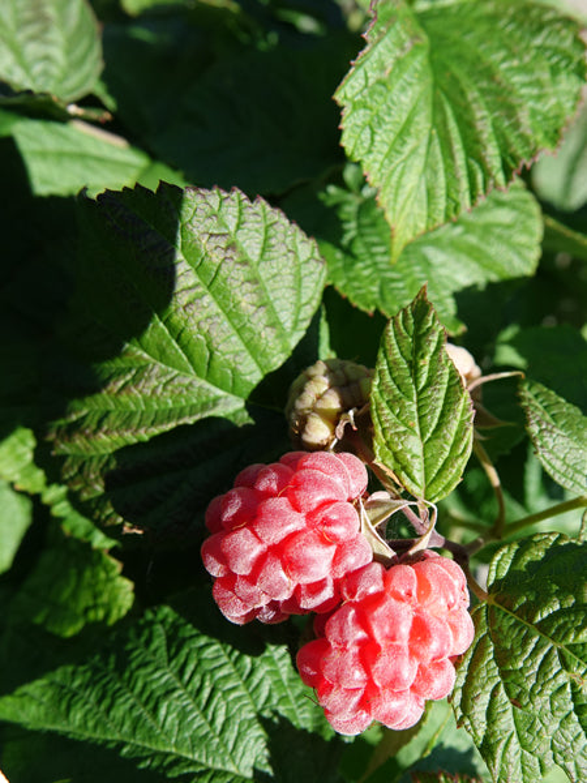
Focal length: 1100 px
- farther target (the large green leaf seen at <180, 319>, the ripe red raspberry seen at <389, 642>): the large green leaf
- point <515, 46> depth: 16.0cm
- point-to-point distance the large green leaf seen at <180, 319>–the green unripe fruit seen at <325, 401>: 2.3cm
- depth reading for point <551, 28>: 16.0cm
